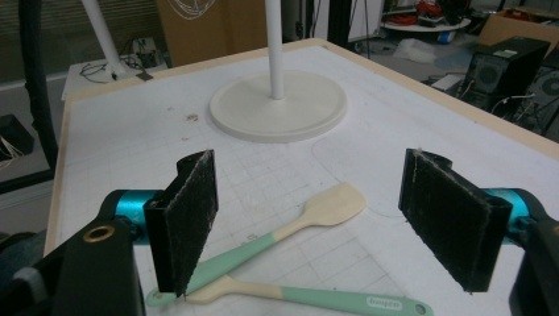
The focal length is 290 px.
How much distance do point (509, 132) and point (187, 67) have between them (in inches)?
21.93

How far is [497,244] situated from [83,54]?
311.9 cm

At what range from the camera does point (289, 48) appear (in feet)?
2.153

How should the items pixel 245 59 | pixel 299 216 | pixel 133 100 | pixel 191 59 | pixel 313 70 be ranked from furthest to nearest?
pixel 191 59 > pixel 245 59 > pixel 313 70 > pixel 133 100 > pixel 299 216

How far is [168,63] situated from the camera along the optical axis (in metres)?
2.120

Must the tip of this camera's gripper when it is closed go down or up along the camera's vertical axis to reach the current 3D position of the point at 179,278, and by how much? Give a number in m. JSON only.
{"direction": "down", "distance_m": 0.024}

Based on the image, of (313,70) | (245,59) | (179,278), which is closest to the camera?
(179,278)

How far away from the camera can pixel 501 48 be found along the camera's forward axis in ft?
4.323

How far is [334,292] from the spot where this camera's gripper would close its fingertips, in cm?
13.9

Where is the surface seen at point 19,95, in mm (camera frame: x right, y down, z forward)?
(-1977, -472, 2159)

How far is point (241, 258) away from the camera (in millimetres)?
228

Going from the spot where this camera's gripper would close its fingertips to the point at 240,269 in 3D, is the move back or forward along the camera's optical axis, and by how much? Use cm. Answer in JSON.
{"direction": "forward", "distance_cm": 12.2}

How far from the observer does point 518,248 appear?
23.7 cm

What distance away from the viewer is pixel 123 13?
223.9cm

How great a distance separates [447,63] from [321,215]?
89.94 inches

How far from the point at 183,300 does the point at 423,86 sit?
1.560ft

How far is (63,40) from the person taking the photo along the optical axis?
2.387m

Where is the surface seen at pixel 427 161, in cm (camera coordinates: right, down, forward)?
(4.5, 0.1, 8.7)

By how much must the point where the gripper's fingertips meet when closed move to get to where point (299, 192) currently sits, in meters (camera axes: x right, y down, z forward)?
(0.012, 0.030, 0.186)

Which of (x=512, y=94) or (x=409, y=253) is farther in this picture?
(x=512, y=94)

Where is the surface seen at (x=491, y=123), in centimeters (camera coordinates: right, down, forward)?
(29.1, -4.8, 39.2)

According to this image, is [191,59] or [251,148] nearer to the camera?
[251,148]

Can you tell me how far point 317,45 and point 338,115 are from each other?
0.359 m

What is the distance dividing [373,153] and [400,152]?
0.104 feet

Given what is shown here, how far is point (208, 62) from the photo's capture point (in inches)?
24.34

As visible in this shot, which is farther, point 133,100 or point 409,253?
point 133,100

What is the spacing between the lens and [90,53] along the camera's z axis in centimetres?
249.2
